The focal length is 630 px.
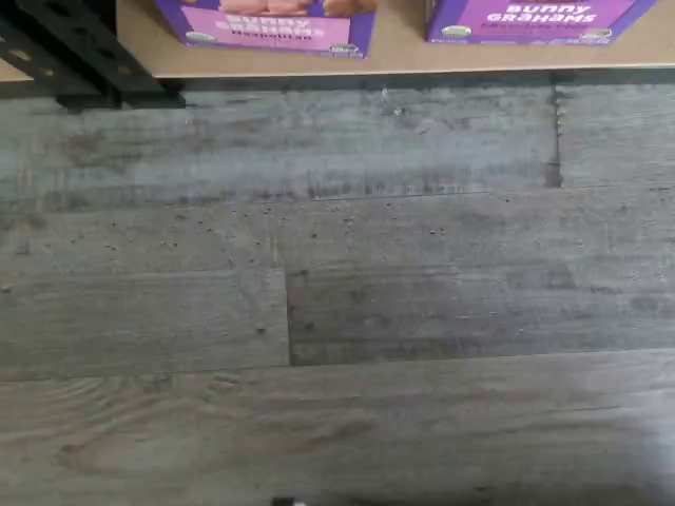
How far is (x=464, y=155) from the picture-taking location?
55.2 centimetres

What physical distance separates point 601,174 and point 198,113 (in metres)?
0.352

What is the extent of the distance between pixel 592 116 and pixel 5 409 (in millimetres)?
561

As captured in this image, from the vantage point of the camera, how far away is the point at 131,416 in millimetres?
545

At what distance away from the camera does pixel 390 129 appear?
1.814 ft

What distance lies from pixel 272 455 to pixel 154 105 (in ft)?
1.038

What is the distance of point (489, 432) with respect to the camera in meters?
0.545

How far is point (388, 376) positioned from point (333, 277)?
9.7 centimetres

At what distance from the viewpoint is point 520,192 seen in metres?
0.551

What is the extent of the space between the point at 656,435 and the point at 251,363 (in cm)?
35.1

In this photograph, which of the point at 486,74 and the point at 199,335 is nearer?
the point at 486,74

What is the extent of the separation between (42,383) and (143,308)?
10.5cm

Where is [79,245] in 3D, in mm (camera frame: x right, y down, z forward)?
(-229, -17, 548)

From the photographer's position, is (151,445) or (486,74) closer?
(486,74)

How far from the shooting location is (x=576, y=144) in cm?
55.3

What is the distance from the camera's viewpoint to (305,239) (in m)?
0.549

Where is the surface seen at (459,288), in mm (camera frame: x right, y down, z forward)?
(97, 21, 548)

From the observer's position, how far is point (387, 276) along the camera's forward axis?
54.8 centimetres

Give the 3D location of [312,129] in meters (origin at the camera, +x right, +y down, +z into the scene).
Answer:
(-0.029, -0.118, 0.553)

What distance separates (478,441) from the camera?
0.545 meters

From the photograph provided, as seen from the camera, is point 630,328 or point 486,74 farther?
point 630,328
